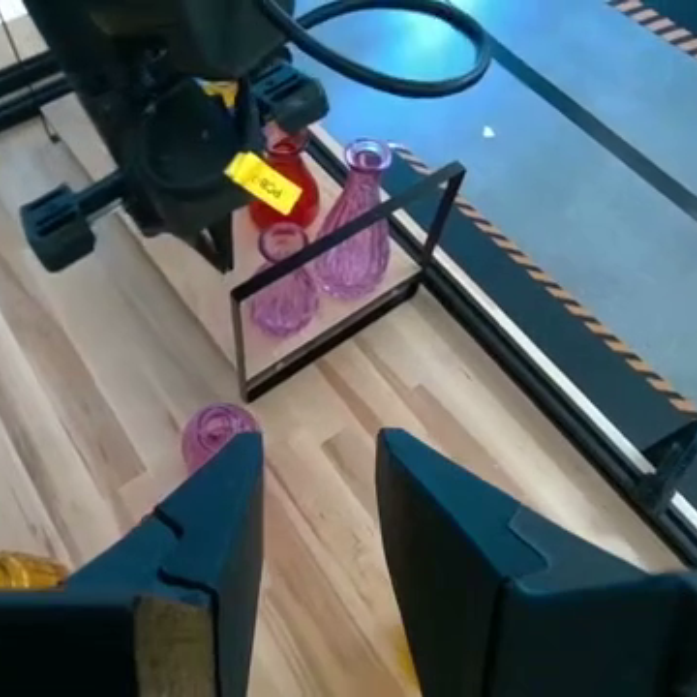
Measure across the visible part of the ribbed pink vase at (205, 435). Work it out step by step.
Real size ≈ 5.2 cm
Edges: (182, 450), (244, 411)
Size in the image = √((244 - 182)² + (450 - 411)²) = 73 px
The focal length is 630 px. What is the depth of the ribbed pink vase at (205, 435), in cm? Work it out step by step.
Distance from the camera = focal length · real size / size in the image = 630 · 5.2 / 73 = 44.9 cm
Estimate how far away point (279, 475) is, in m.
0.538
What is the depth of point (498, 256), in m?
1.671
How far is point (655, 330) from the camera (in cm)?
157.9
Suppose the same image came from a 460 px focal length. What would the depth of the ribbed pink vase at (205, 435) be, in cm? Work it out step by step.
Distance from the camera = focal length · real size / size in the image = 460 · 5.2 / 73 = 32.8 cm
